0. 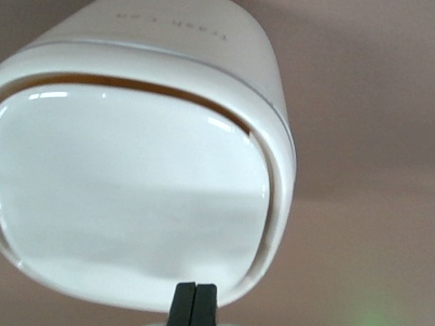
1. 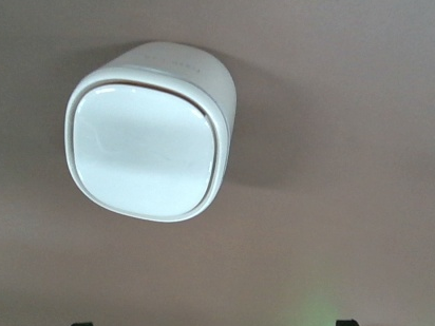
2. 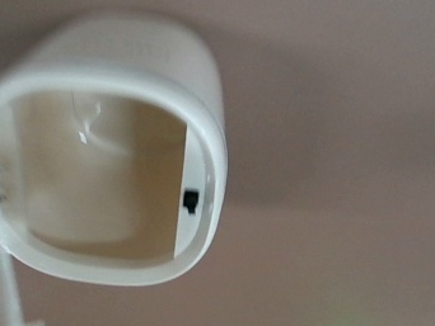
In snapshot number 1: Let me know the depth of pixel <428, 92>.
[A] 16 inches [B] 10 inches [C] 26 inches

[A] 16 inches

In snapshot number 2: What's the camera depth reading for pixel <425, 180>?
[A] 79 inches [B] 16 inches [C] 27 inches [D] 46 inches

[B] 16 inches

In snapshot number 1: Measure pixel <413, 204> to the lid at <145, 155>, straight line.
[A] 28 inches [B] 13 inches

[B] 13 inches

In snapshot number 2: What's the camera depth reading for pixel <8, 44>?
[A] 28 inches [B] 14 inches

[B] 14 inches

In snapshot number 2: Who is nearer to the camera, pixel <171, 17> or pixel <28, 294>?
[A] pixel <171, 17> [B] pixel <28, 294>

[A] pixel <171, 17>

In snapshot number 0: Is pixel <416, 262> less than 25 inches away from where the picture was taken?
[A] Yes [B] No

[A] Yes

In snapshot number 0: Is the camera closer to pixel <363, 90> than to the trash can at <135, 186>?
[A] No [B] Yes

[A] No

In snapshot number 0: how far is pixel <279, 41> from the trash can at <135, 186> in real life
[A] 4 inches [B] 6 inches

[B] 6 inches

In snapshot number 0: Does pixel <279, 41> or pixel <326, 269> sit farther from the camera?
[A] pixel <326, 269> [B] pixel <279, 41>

[A] pixel <326, 269>

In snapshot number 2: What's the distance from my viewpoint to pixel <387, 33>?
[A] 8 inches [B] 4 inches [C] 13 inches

[C] 13 inches

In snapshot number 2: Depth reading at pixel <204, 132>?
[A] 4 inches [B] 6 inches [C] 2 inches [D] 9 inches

[D] 9 inches

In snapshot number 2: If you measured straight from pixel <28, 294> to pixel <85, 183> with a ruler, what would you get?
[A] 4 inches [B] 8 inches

[B] 8 inches

